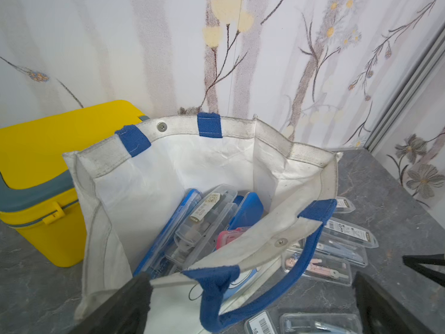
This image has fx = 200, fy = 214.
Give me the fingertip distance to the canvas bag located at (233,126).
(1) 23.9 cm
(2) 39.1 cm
1

